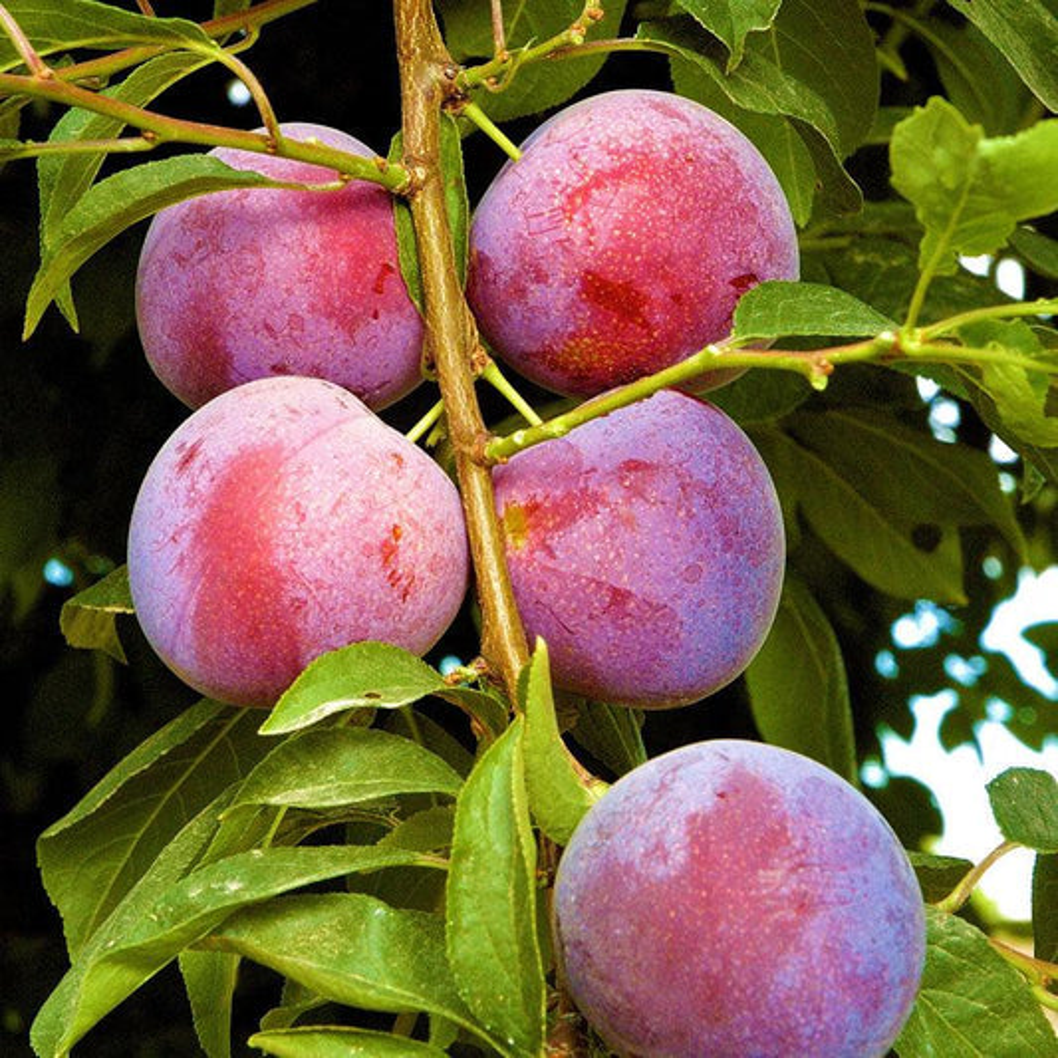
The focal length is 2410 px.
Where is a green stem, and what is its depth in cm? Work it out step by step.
Position in the image: (687, 374)
Edge pixels: (485, 449), (890, 334)
Size in pixels = √((890 - 485)² + (449 - 334)²) = 421 px
Physical size ≈ 6.4 cm
Depth = focal length · physical size / size in pixels = 2410 · 6.4 / 421 = 36.6 cm
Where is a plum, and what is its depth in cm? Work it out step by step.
Position in the image: (739, 912)
Edge pixels: (560, 876), (922, 947)
Size in pixels = √((922 - 560)² + (947 - 876)²) = 369 px
Physical size ≈ 5.3 cm
Depth = focal length · physical size / size in pixels = 2410 · 5.3 / 369 = 34.6 cm
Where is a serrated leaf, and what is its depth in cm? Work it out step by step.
Position in the image: (128, 211)
Edge pixels: (28, 298), (219, 159)
Size in pixels = √((219 - 28)² + (298 - 159)²) = 236 px
Physical size ≈ 3.9 cm
Depth = focal length · physical size / size in pixels = 2410 · 3.9 / 236 = 39.8 cm
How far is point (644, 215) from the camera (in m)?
0.41
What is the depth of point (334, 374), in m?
0.43
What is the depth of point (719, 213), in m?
0.42
